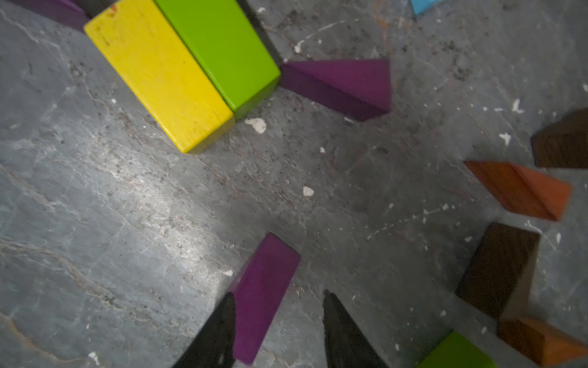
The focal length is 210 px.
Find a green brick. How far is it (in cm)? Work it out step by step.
Pixel: (213, 27)
Endpoints: (196, 59), (249, 23)
Size in the image = √((249 - 196)² + (59 - 23)²) = 64 px
Physical size ≈ 2.8 cm
Distance = focal length × physical size / size in the image = 210 × 2.8 / 64 = 9.2 cm
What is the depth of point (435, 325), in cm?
17.2
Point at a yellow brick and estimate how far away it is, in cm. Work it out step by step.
Pixel: (131, 32)
Endpoints: (135, 94), (189, 52)
Size in the image = √((189 - 135)² + (94 - 52)²) = 68 px
Physical size ≈ 2.8 cm
Distance = focal length × physical size / size in the image = 210 × 2.8 / 68 = 8.6 cm
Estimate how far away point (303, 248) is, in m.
0.141
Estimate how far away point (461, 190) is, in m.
0.161
